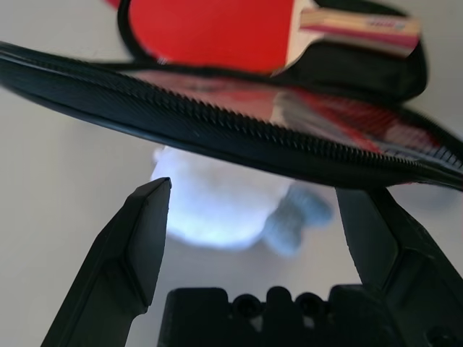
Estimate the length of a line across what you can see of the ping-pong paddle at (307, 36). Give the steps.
Physical size ~ 25.0 cm
Endpoints: (134, 36), (418, 36)
Size in the image = 418 - 134 = 284 px
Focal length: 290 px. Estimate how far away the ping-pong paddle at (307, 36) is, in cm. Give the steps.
Distance = focal length * physical size / size in the image = 290 * 25.0 / 284 = 25.5 cm
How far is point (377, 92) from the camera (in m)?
0.231
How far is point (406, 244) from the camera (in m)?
0.074
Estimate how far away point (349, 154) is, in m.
0.081
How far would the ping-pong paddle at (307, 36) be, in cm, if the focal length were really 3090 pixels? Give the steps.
Distance = focal length * physical size / size in the image = 3090 * 25.0 / 284 = 272.0 cm
